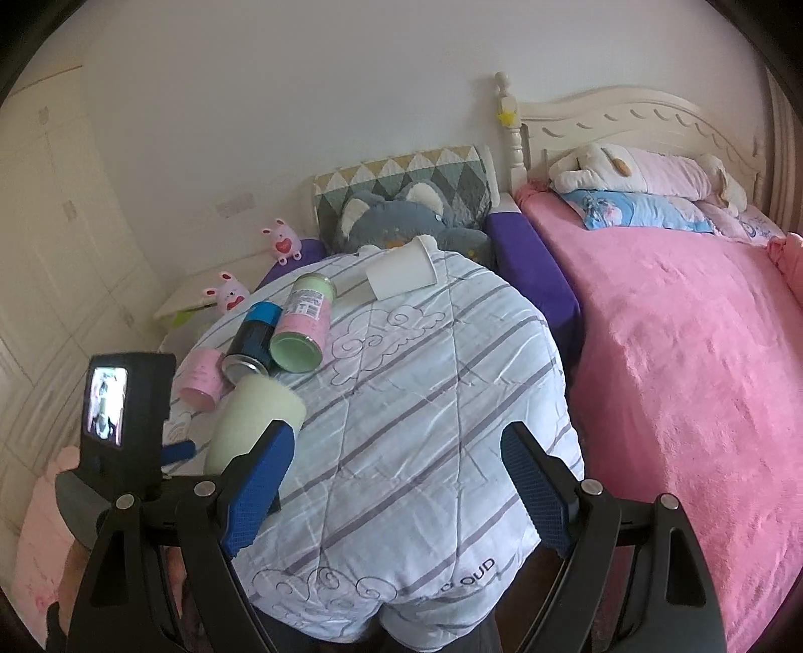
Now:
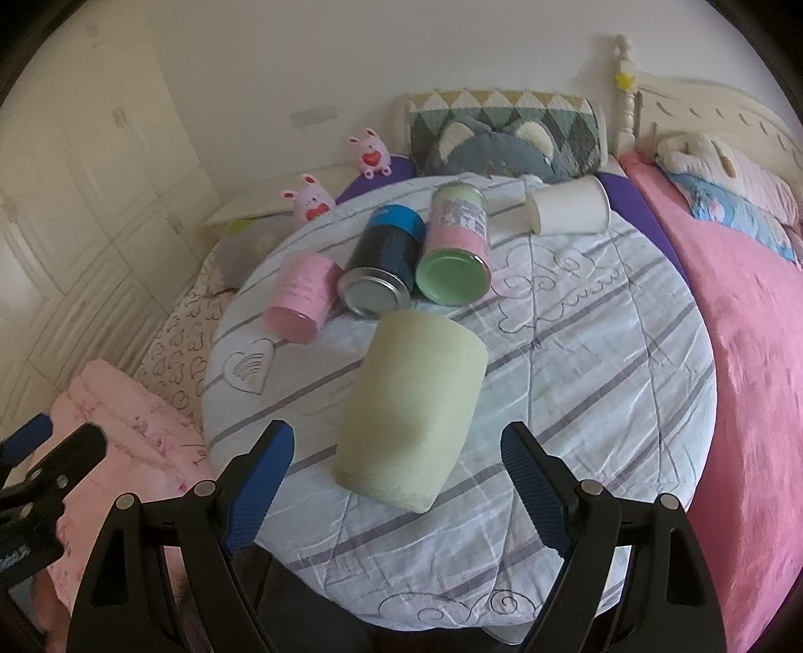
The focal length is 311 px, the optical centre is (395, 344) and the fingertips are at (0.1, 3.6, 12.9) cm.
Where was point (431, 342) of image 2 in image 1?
[240, 403]
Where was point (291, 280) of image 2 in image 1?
[193, 368]
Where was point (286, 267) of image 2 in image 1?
[191, 359]
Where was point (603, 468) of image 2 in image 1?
[397, 474]
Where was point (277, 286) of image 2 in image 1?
[186, 373]
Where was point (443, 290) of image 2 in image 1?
[292, 362]
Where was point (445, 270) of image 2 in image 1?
[287, 348]
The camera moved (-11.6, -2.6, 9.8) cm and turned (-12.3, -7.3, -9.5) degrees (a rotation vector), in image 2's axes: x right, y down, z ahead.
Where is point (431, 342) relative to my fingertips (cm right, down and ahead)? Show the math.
Same point in image 1: (240, 403)
Lens distortion: too large to triangulate
Estimated depth ~ 16.9 cm
Right of the camera = (x - centre x) * depth / focal length = (431 - 395) * 16.9 / 311 = 2.0 cm
Down from the camera = (y - centre y) * depth / focal length = (342 - 344) * 16.9 / 311 = -0.1 cm
From the fingertips = (right, down, depth) - fingertips = (2.0, -0.1, 16.9) - (0.1, 3.6, 12.9) = (1.9, -3.7, 4.0) cm
Between the fingers? no
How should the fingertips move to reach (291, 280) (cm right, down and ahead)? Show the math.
Same point in image 1: (193, 368)
Lens distortion: too large to triangulate
Estimated depth ~ 26.3 cm
Right of the camera ~ -9.3 cm
Down from the camera ~ -5.8 cm
From the fingertips = (right, down, depth) - fingertips = (-9.3, -5.8, 26.3) - (0.1, 3.6, 12.9) = (-9.4, -9.4, 13.4) cm
Between the fingers? no
